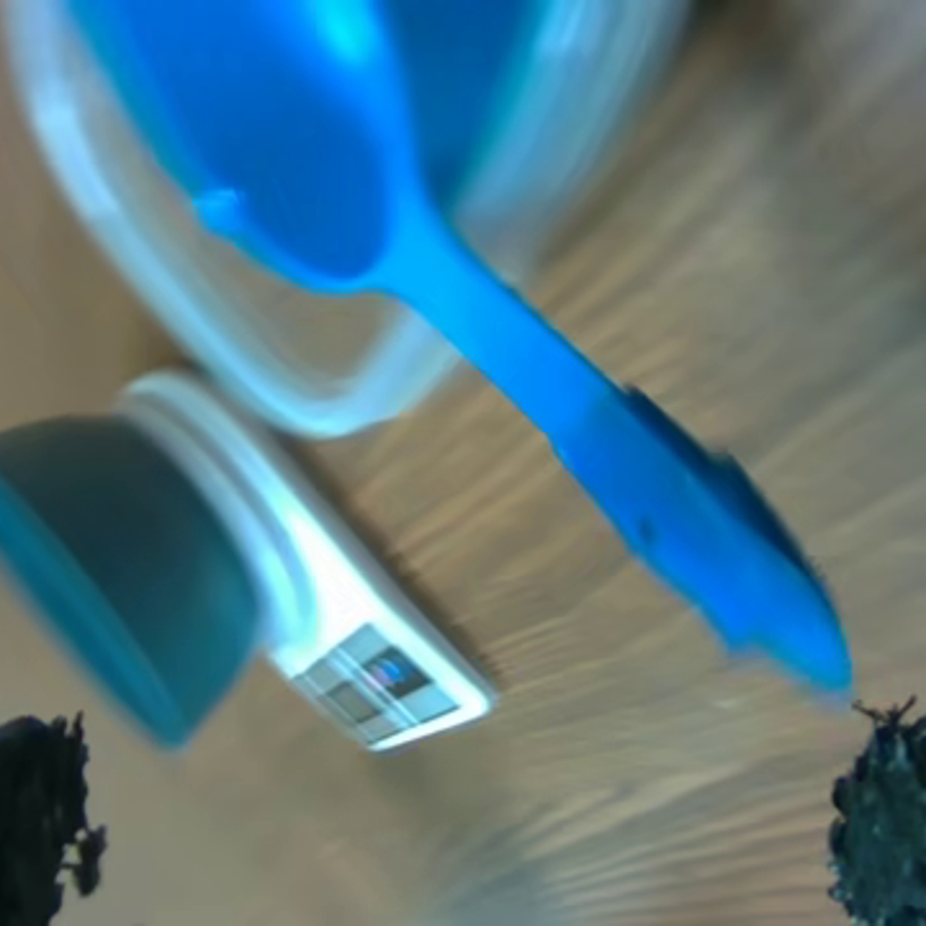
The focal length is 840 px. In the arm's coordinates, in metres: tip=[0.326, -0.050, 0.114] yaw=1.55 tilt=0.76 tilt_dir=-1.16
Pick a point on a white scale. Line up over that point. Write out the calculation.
White scale: at (358, 652)
Where the gripper would land: (882, 322)
Offset right in the image ≈ -0.162 m
Offset up in the image ≈ -0.235 m
Image right, in the arm's axes = (cos(yaw), sin(yaw)) = (cos(1.55), sin(1.55)) = (0.021, 1.000)
Image up, in the arm's axes = (-sin(yaw), cos(yaw)) = (-1.000, 0.021)
Move = offset right × image right + offset up × image up = -0.162 × (0.021, 1.000) + (-0.235) × (-1.000, 0.021) = (0.232, -0.167) m
Goal = tip + move = (0.326, -0.050) + (0.232, -0.167) = (0.558, -0.217) m
Distance to move = √(0.232² + (-0.167)²) = 0.286 m
Lined up to begin with (within 0.02 m)? 0.286 ≥ 0.02, so no
